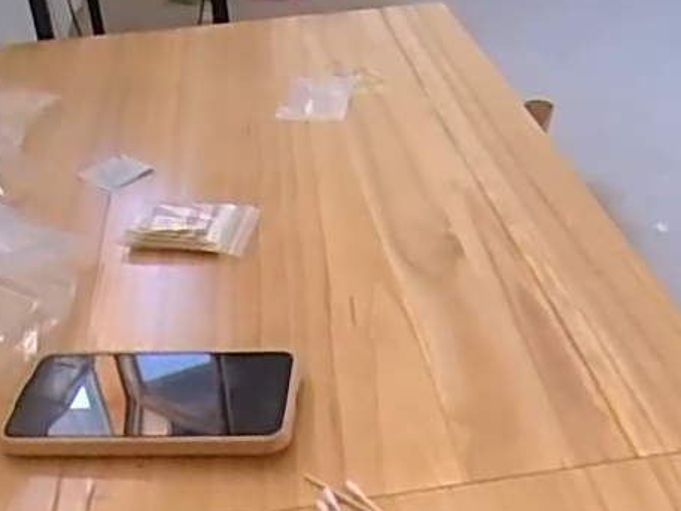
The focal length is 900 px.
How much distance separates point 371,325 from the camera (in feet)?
1.978

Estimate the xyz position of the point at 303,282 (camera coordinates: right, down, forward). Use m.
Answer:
(-0.027, 0.019, 0.639)

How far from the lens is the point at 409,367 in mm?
566

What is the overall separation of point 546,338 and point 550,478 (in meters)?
0.125

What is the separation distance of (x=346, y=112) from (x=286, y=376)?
0.419 meters

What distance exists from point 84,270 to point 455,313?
0.909ft

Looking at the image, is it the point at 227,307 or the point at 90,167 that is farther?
the point at 90,167

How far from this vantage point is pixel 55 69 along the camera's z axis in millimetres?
1127

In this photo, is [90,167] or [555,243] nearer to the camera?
[555,243]

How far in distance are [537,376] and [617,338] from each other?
0.064 m

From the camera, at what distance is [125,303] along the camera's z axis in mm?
635

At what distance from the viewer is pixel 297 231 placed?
27.51 inches

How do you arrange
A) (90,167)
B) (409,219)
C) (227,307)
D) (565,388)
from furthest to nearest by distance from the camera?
(90,167)
(409,219)
(227,307)
(565,388)

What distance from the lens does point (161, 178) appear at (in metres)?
0.814

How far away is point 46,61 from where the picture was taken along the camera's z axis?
1.148m

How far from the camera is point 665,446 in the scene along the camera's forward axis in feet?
1.617

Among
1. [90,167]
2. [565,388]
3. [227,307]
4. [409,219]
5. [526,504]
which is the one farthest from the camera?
[90,167]

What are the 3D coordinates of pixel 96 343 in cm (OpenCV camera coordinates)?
(-16.1, 5.8, 59.3)

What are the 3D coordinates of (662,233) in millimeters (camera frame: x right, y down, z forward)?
(600, -43, 1672)

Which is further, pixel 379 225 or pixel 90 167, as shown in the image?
pixel 90 167

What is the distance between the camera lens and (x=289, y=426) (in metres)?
0.509

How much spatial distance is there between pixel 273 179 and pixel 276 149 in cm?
6.2

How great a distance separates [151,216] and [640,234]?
3.845 ft
